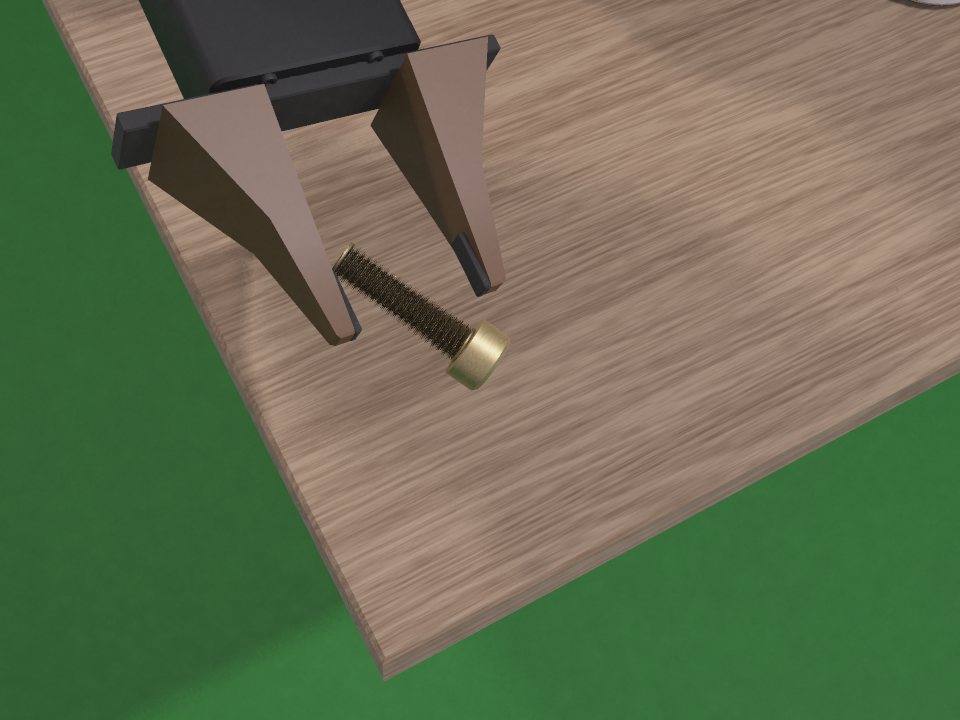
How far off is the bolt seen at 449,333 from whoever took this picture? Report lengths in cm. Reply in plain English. Relative to the camera, the bolt seen at 449,333 sits at a depth of 30.5 cm.
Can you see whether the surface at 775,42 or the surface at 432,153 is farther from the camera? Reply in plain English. Of the surface at 775,42 and the surface at 432,153, the more distant from the viewpoint is the surface at 775,42.
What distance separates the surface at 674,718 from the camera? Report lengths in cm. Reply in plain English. In camera coordinates, the surface at 674,718 has a depth of 119.2 cm.
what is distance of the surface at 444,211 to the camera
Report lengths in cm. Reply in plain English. The camera sees the surface at 444,211 at a depth of 32.6 cm.
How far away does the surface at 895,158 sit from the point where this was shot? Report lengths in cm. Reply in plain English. The surface at 895,158 lies at roughly 51.3 cm from the camera.
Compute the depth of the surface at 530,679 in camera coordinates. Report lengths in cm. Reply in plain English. The surface at 530,679 lies at roughly 120.2 cm from the camera.
